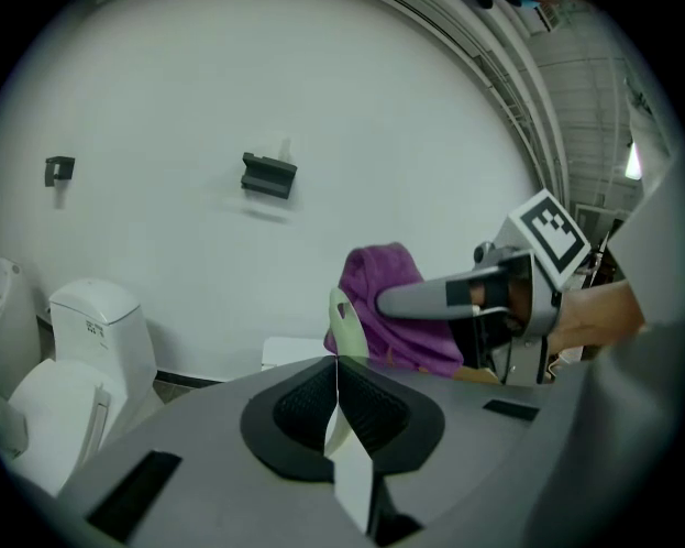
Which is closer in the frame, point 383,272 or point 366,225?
point 383,272

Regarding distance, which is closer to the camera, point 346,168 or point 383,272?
point 383,272

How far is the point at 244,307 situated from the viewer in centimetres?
56.7

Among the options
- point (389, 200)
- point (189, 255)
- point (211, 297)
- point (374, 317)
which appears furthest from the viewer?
point (389, 200)

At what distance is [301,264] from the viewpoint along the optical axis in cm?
59.8

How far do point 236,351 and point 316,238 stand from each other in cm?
58.8

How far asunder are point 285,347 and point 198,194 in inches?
23.52

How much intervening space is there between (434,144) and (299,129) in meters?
0.632

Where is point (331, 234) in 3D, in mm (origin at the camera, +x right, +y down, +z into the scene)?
(-41, -145, 604)

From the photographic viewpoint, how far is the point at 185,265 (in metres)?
0.449

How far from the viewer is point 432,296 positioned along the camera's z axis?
0.374 ft

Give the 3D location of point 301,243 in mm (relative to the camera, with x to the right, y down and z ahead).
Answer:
(-145, -108, 576)

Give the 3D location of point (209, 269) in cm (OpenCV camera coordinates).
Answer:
(-46.5, -1.8, 48.6)

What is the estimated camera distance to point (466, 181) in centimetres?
76.3

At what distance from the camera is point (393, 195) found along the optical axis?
638 mm

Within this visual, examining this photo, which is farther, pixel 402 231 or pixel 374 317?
pixel 402 231

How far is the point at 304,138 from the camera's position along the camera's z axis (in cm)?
46.4

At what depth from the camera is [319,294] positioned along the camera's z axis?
0.658 m

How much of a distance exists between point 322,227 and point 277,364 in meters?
0.486

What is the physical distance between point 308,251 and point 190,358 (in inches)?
28.49

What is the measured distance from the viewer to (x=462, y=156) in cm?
70.6

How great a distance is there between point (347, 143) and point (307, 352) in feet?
2.520

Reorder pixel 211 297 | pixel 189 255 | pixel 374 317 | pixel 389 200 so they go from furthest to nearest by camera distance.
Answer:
1. pixel 389 200
2. pixel 211 297
3. pixel 189 255
4. pixel 374 317
